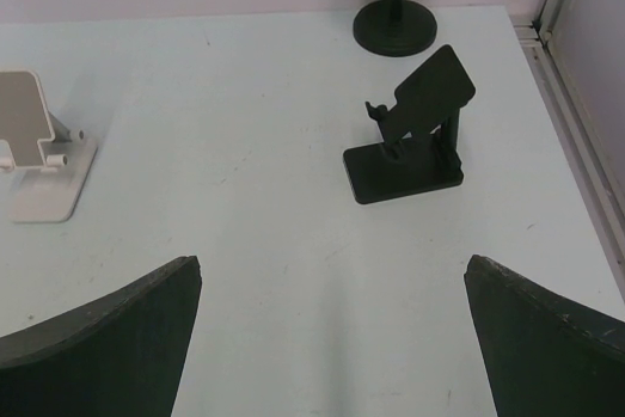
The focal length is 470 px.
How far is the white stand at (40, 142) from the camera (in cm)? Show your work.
True size ≈ 14.5 cm
Edges: (25, 71), (57, 221)
Size in the image = √((57 - 25)² + (221 - 71)²) = 153 px
Distance = focal length × true size / size in the image = 470 × 14.5 / 153 = 44.5 cm
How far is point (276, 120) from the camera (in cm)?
53.8
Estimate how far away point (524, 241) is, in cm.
43.9
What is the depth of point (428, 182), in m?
0.47
